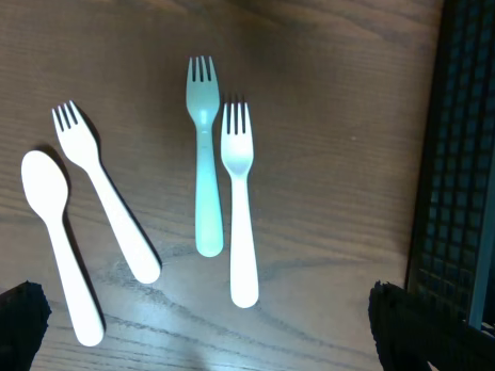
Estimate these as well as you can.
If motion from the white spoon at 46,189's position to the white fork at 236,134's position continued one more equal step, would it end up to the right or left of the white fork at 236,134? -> right
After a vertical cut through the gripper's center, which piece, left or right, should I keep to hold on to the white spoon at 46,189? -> left
